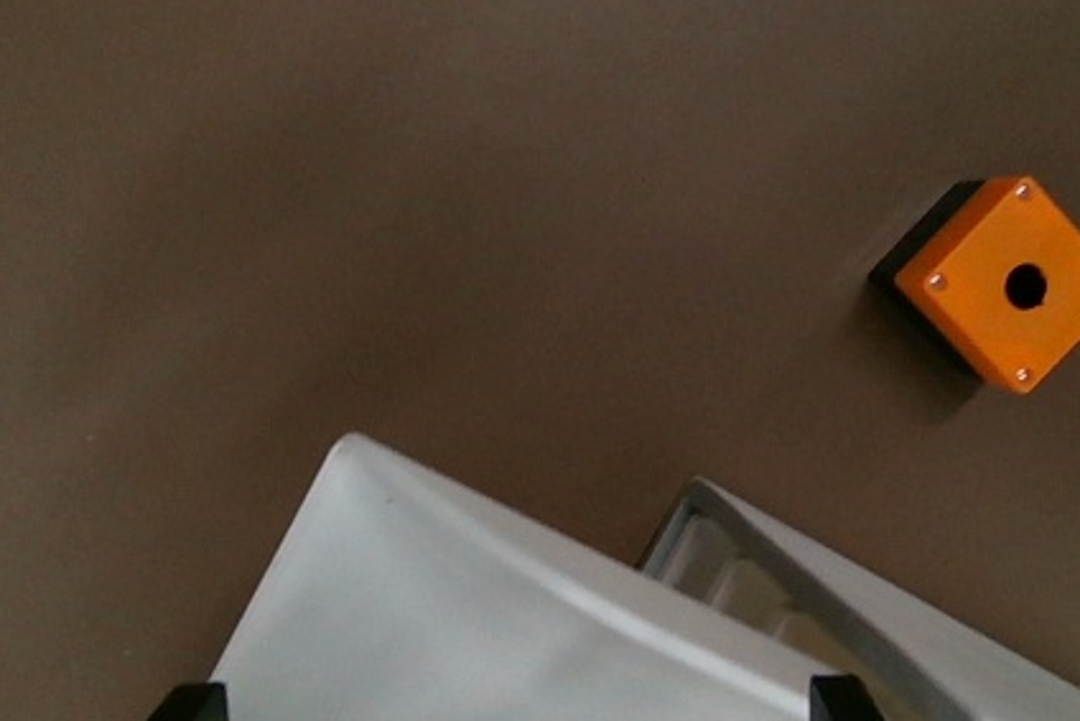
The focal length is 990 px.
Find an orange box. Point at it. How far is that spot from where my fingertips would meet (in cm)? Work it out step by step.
Where the fingertips would meet: pixel (521, 696), depth ~ 16.4 cm
Orange box: pixel (997, 268), depth ~ 45.8 cm
Forward = object depth - fingertip depth = 45.8 - 16.4 = 29.4 cm
Right of the fingertips ~ 20.2 cm
Down from the fingertips ~ -9.2 cm
Distance = sqrt(forward**2 + right**2 + down**2) = sqrt(29.4**2 + 20.2**2 + (-9.2)**2) = 36.8 cm
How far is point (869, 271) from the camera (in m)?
0.514
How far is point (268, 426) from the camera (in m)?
0.485
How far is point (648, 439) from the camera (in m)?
0.510
